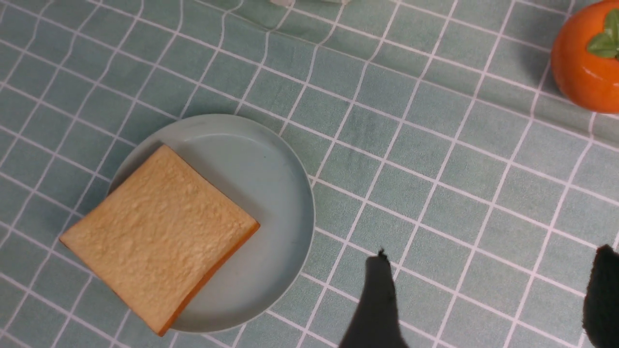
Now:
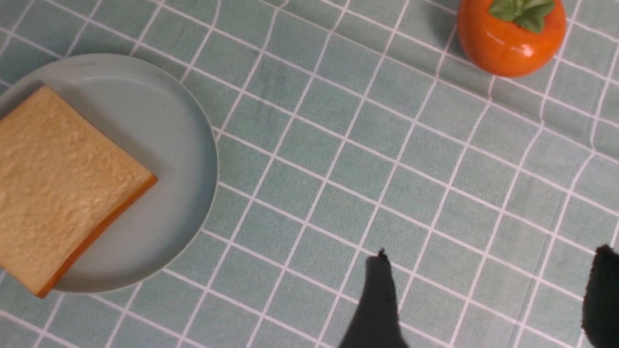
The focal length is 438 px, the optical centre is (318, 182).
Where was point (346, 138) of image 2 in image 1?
[437, 181]
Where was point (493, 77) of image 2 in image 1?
[593, 114]
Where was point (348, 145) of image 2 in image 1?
[439, 188]
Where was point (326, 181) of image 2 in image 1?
[418, 225]
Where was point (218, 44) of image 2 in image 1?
[312, 98]
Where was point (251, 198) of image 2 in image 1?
[345, 242]
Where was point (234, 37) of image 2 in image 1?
[326, 91]
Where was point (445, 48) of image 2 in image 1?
[538, 86]
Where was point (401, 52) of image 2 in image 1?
[492, 93]
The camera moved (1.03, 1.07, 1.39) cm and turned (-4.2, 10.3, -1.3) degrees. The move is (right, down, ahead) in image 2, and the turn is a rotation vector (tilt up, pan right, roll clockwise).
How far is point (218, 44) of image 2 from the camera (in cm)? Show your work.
Match in image 1: (312, 98)
Lens distortion: small
Without the rotation = (312, 98) rotated by (4.2, -10.3, 1.3) degrees = (234, 61)
Shift in y = 61 - 44 = 17 px
Pixels from centre = 61 - 182 = -121 px
Depth = (focal length * move down - pixels from centre * move ahead) / shift = (438 * 1.07 - (-121) * 1.39) / 17 = (468.66 - (-168.19)) / 17 = 636.85 / 17 = 37.5 cm
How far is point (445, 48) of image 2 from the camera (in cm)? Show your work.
Match in image 1: (538, 86)
Lens distortion: small
Without the rotation = (538, 86) rotated by (4.2, -10.3, 1.3) degrees = (452, 64)
Shift in y = 64 - 48 = 16 px
Pixels from centre = 64 - 182 = -118 px
Depth = (focal length * move down - pixels from centre * move ahead) / shift = (438 * 1.07 - (-118) * 1.39) / 16 = (468.66 - (-164.02)) / 16 = 632.68 / 16 = 39.5 cm
